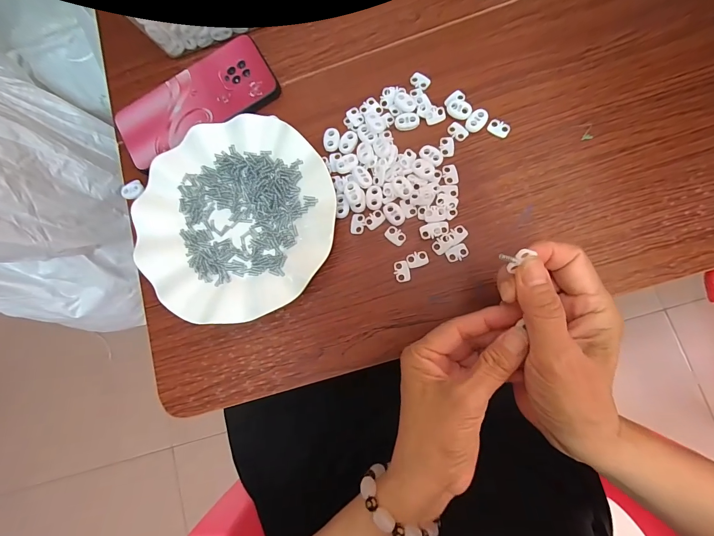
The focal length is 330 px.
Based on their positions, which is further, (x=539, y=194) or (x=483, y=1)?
(x=483, y=1)

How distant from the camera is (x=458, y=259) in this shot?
0.29 m

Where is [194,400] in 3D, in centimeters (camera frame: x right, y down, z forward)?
(-14.7, 12.0, 30.0)

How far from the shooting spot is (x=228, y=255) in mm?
312

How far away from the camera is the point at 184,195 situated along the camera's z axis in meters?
0.32

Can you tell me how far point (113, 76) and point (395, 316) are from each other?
1.341 feet

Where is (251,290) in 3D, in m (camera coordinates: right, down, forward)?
(-0.094, 0.020, 0.298)

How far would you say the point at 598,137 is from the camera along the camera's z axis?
29.2 cm

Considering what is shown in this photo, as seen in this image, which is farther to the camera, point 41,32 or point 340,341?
point 41,32

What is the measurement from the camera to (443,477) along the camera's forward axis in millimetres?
198

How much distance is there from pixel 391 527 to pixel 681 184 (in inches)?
13.56

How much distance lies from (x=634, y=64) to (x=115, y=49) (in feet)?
1.76

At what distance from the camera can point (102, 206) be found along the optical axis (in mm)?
553

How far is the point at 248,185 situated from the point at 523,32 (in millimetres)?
296

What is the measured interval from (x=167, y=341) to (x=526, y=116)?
1.275 ft

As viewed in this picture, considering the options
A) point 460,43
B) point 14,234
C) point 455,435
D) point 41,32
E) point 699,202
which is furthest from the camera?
point 41,32

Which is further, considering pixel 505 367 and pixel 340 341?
pixel 340 341

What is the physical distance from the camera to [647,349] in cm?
74.0

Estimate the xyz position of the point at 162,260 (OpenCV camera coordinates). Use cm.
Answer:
(-17.9, -0.7, 30.7)

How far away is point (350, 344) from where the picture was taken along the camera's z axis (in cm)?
29.1

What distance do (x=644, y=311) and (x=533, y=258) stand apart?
76.9 cm

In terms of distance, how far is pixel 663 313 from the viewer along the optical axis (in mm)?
729

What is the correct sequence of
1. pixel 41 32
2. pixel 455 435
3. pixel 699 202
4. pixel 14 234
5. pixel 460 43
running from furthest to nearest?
pixel 41 32, pixel 14 234, pixel 460 43, pixel 699 202, pixel 455 435
